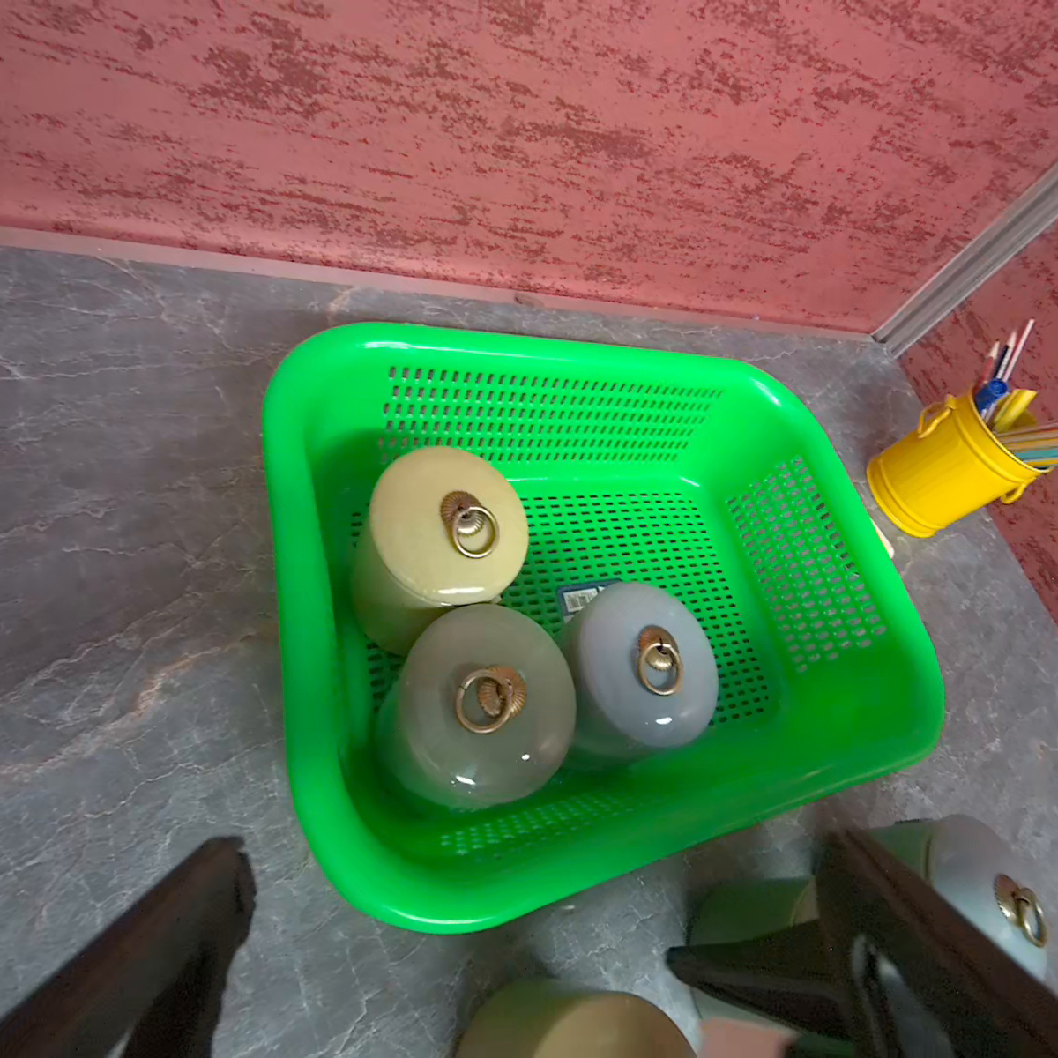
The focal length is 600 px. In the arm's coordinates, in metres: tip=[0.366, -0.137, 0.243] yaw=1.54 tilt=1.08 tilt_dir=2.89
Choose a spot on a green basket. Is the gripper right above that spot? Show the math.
Green basket: at (674, 468)
Going straight down, the gripper lands at: (380, 899)
Offset right in the picture ~ 0.213 m
Offset up in the picture ~ 0.292 m
Picture right, in the arm's axes = (cos(yaw), sin(yaw)) = (cos(1.54), sin(1.54)) = (0.031, 1.000)
Picture up, in the arm's axes = (-sin(yaw), cos(yaw)) = (-1.000, 0.031)
Move = offset right * picture right + offset up * picture up = 0.213 * (0.031, 1.000) + 0.292 * (-1.000, 0.031) = (-0.285, 0.222) m
Goal = tip + move = (0.366, -0.137) + (-0.285, 0.222) = (0.081, 0.085) m
Distance to move = sqrt((-0.285)**2 + 0.222**2) = 0.361 m
Lined up (within 0.02 m)? 0.361 >= 0.02, so no
